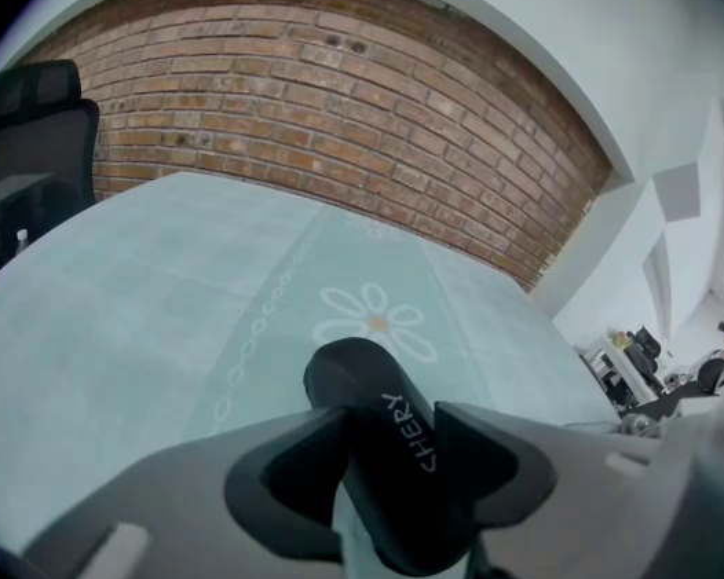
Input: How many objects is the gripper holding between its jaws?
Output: The gripper is holding one object.
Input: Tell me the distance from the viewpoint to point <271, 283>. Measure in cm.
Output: Depth: 23.9 centimeters.
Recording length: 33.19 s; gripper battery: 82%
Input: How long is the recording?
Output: 33.19 s
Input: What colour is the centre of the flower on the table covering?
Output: The centre of the flower is a pale orange.
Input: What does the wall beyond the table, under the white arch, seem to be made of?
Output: Bricks and mortar
